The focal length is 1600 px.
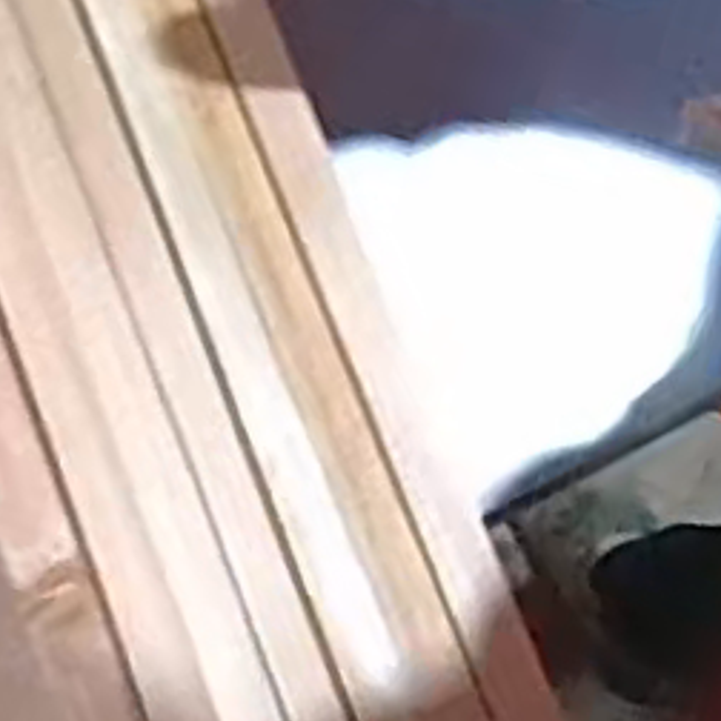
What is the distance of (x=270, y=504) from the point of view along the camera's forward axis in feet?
1.59

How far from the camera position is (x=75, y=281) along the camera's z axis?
0.48 metres

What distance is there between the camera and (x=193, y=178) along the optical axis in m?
0.50

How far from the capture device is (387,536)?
1.607 feet

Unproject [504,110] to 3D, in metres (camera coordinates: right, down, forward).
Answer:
(0.052, -0.092, 0.589)

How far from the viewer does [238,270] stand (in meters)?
0.50

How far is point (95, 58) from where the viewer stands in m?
0.50

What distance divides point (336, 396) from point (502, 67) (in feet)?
0.53

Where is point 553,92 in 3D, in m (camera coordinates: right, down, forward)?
(0.070, -0.097, 0.587)

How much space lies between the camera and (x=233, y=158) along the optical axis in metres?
0.50

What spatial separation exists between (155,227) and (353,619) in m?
0.13

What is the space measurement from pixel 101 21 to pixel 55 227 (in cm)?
7.3

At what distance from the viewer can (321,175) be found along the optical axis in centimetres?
50.8

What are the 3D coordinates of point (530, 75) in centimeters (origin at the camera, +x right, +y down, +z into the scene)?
(6.2, -10.4, 58.7)

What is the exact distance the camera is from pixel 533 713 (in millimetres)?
484
